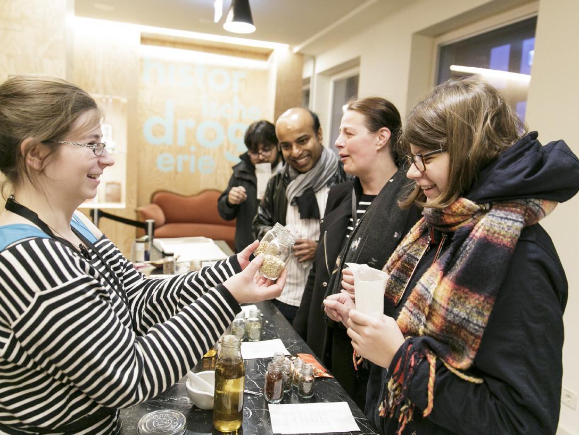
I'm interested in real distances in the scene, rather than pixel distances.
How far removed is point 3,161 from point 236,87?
19.0 ft

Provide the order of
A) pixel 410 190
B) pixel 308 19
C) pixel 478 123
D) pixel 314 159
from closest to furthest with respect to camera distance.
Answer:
pixel 478 123, pixel 410 190, pixel 314 159, pixel 308 19

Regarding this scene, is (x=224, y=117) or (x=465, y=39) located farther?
(x=224, y=117)

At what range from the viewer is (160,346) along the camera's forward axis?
0.94 metres

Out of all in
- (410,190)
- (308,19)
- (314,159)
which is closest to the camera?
(410,190)

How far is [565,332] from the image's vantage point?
2.46 m

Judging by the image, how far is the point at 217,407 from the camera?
1.14 meters

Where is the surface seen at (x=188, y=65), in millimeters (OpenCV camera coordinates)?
(-1450, -2181, 6195)

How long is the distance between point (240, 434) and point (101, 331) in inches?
20.1

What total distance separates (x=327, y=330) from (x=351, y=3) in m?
3.36

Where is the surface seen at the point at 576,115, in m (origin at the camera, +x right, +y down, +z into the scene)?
(1.55, -0.55, 2.40)

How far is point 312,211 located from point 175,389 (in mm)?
1363

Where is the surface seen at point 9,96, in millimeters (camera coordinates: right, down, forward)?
(-626, -271, 949)

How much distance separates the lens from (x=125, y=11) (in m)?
4.77

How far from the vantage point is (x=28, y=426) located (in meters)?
0.90

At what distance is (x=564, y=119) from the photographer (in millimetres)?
2472

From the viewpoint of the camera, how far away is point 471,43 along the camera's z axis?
365cm

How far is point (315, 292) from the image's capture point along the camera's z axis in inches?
82.7

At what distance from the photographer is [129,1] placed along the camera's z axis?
4.41 m

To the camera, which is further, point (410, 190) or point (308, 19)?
point (308, 19)

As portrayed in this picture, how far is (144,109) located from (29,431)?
5.71 m

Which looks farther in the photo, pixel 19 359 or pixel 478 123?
pixel 478 123

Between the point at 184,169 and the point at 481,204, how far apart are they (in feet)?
18.7
